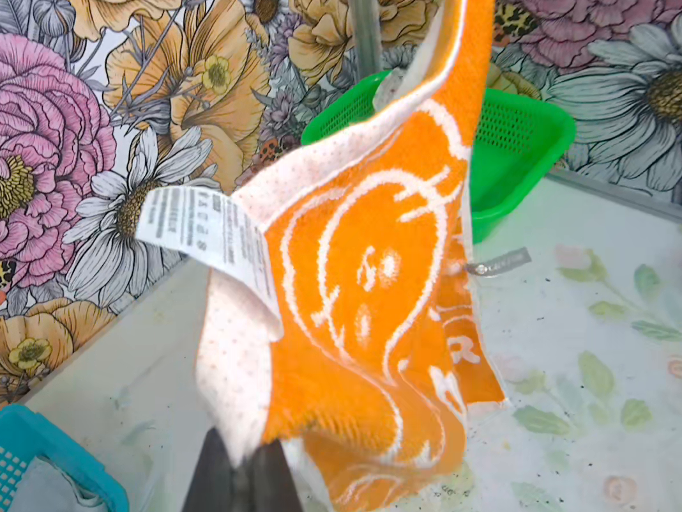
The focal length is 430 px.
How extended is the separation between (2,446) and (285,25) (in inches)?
29.85

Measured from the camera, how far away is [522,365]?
598 mm

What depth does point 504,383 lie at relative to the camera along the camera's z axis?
58.8 centimetres

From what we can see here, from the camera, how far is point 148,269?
74.9 centimetres

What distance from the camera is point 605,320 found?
62.1 centimetres

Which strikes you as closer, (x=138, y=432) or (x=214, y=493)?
(x=214, y=493)

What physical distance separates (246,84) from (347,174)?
2.184 feet

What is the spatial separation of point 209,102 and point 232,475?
27.82 inches

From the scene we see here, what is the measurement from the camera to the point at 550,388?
1.897 ft

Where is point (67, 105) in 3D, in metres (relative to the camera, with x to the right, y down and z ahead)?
(-0.384, -0.196, 0.524)

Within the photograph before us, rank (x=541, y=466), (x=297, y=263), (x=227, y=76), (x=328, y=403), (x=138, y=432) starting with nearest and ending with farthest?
(x=328, y=403) < (x=297, y=263) < (x=541, y=466) < (x=138, y=432) < (x=227, y=76)

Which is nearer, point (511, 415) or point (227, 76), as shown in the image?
point (511, 415)

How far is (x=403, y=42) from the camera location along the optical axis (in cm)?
86.8

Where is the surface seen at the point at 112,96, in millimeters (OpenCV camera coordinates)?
(-338, -221, 567)

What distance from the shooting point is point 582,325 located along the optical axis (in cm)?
62.1

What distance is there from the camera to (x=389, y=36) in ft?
2.885

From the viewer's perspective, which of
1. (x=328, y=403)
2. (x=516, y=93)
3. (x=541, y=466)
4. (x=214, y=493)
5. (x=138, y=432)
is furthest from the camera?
(x=516, y=93)

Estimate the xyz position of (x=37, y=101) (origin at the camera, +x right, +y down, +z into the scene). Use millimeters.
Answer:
(-408, -193, 492)

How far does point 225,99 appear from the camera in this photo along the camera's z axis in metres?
0.717

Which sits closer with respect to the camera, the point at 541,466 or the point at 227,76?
the point at 541,466

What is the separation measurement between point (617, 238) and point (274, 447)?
71.2 centimetres

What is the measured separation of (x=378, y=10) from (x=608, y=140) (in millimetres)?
443

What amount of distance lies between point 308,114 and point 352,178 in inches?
30.76
